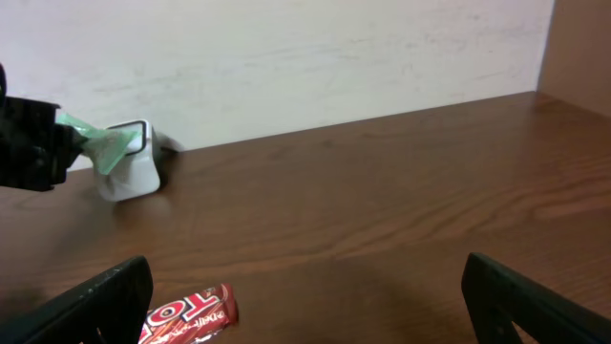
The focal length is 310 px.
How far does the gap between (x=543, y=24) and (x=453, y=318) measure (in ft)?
1.944

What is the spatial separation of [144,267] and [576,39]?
721mm

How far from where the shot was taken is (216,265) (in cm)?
33.2

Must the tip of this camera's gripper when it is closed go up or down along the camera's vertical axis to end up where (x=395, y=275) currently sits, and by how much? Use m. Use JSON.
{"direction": "down", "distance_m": 0.064}

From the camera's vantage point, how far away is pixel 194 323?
253 millimetres

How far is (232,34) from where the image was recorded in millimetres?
508

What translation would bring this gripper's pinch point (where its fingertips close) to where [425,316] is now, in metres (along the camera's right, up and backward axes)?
(0.101, -0.085, -0.157)

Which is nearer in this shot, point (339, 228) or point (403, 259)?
point (403, 259)

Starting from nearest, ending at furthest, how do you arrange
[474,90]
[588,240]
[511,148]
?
[588,240] < [511,148] < [474,90]

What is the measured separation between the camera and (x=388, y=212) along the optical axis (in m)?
0.369

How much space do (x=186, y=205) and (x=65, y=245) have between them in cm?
15.6

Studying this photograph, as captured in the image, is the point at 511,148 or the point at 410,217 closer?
the point at 410,217

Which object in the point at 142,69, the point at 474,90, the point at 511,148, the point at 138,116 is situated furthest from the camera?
the point at 474,90

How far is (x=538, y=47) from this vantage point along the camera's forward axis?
58.2 centimetres

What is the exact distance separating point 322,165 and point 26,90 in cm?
51.1

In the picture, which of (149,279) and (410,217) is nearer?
(149,279)

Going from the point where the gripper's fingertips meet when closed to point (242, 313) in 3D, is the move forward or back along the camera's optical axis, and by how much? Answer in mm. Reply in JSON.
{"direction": "forward", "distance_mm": 182}

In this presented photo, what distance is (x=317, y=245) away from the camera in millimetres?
337

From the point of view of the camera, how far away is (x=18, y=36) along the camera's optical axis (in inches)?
18.82

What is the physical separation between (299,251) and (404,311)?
120mm

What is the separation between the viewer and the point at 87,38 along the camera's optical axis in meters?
0.488

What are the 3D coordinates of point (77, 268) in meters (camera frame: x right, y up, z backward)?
(-0.261, -0.114, -0.356)

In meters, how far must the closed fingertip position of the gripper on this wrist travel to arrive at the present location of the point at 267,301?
0.210

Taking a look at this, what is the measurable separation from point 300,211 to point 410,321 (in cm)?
18.4

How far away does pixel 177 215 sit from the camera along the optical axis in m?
0.421

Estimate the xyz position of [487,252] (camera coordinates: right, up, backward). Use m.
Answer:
(0.179, -0.080, -0.298)

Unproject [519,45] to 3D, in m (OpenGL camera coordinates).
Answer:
(0.408, 0.235, -0.575)
